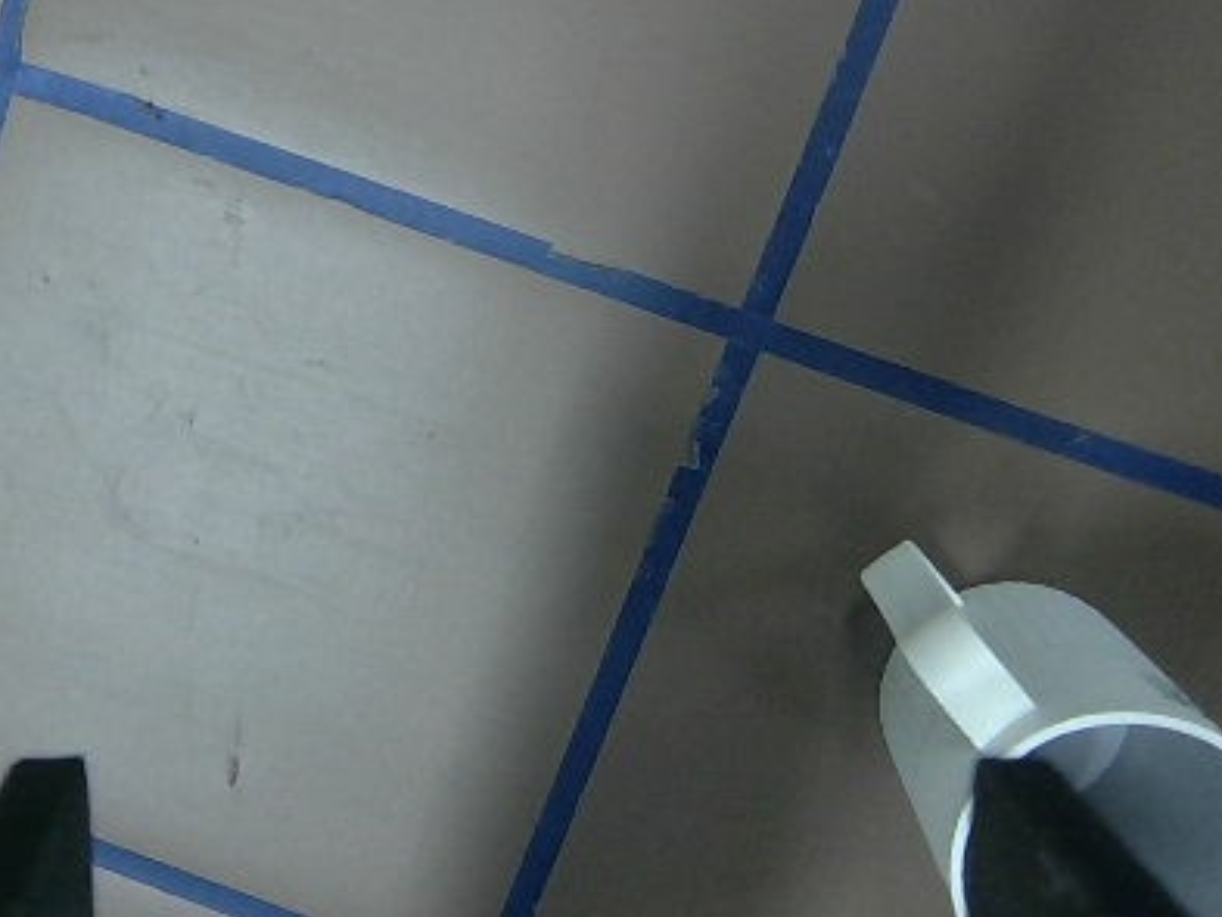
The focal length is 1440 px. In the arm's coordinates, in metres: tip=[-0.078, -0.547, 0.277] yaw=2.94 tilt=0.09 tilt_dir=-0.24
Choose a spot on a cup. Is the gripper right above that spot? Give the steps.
Cup: at (1002, 672)
Spot straight below the gripper: (538, 361)
Offset right in the image ≈ 0.115 m
Offset up in the image ≈ -0.064 m
Image right, in the arm's axes = (cos(yaw), sin(yaw)) = (cos(2.94), sin(2.94)) = (-0.980, 0.200)
Image up, in the arm's axes = (-sin(yaw), cos(yaw)) = (-0.200, -0.980)
Move = offset right × image right + offset up × image up = 0.115 × (-0.980, 0.200) + (-0.064) × (-0.200, -0.980) = (-0.100, 0.086) m
Goal = tip + move = (-0.078, -0.547) + (-0.100, 0.086) = (-0.178, -0.461) m
Length of the move = √((-0.100)² + 0.086²) = 0.132 m
Lined up (within 0.02 m)? 0.132 ≥ 0.02, so no
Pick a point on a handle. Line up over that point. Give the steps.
Handle: at (918, 604)
Spot straight below the gripper: (538, 361)
Offset right in the image ≈ 0.102 m
Offset up in the image ≈ -0.058 m
Image right, in the arm's axes = (cos(yaw), sin(yaw)) = (cos(2.94), sin(2.94)) = (-0.980, 0.200)
Image up, in the arm's axes = (-sin(yaw), cos(yaw)) = (-0.200, -0.980)
Move = offset right × image right + offset up × image up = 0.102 × (-0.980, 0.200) + (-0.058) × (-0.200, -0.980) = (-0.088, 0.077) m
Goal = tip + move = (-0.078, -0.547) + (-0.088, 0.077) = (-0.166, -0.470) m
Length of the move = √((-0.088)² + 0.077²) = 0.117 m
Lined up already (within 0.02 m)? 0.117 ≥ 0.02, so no
